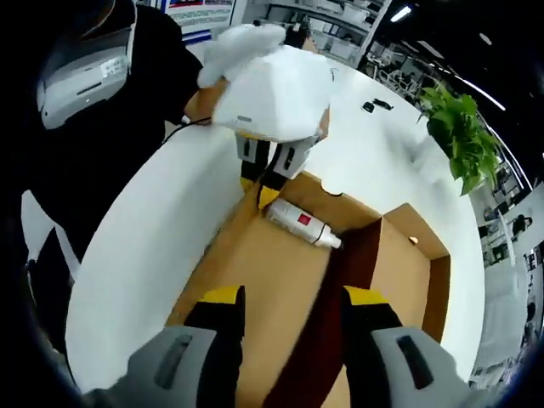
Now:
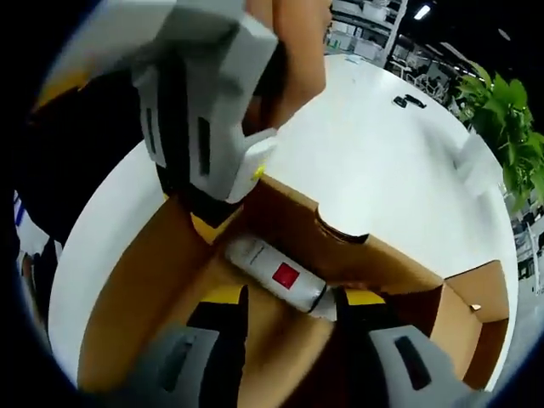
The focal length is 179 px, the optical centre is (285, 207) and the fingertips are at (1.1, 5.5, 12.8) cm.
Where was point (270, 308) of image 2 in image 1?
[291, 243]
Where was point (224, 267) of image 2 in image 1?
[264, 223]
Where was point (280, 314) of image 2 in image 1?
[296, 246]
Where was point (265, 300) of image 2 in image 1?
[286, 238]
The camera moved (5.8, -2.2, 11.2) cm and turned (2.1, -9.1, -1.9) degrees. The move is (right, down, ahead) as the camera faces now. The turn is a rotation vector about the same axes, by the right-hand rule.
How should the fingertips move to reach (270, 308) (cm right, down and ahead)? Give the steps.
In image 1: (291, 243)
Lens distortion: too large to triangulate
Depth ≈ 13.5 cm
Right of the camera ≈ -1.2 cm
Down from the camera ≈ 8.6 cm
Offset = (right, down, depth) − fingertips = (-1.2, 8.6, 13.5) − (1.1, 5.5, 12.8) = (-2.3, 3.1, 0.7) cm
Between the fingers? no
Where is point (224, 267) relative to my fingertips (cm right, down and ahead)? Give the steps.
In image 1: (264, 223)
Lens distortion: small
Without the rotation = (264, 223) rotated by (-2.1, 9.1, 1.9) degrees = (292, 229)
Parallax in x = 292 − 224 = 68 px
Pixels from centre = 292 − 285 = 7 px
Depth = (focal length × move right − pixels from centre × move ahead) ÷ parallax = (179 × 5.8 − 7 × 11.2) ÷ 68 = (1038.2 − 78.4) ÷ 68 = 959.8 ÷ 68 = 14.1 cm
Right of the camera ≈ -5.1 cm
Down from the camera ≈ 5.1 cm
Offset = (right, down, depth) − fingertips = (-5.1, 5.1, 14.1) − (1.1, 5.5, 12.8) = (-6.2, -0.4, 1.3) cm
Between the fingers? no
